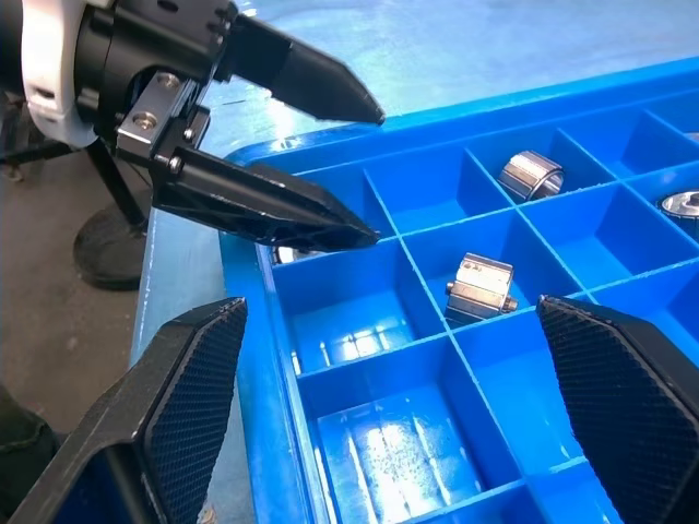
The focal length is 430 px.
Question: When you look at this photo, can you tell me which of the two, the surface at 295,49 or the surface at 264,332, is positioned farther away from the camera that took it?
Answer: surface at 295,49

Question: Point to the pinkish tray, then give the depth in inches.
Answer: Not found.

Question: Which of these two is further from the camera: the blue tray at 382,448, the surface at 63,69?
Answer: blue tray at 382,448

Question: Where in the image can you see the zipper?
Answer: No zipper in view.

Question: Depth reading at the surface at 363,386? Give it in inches. Leave out the unit.
Answer: 6.6

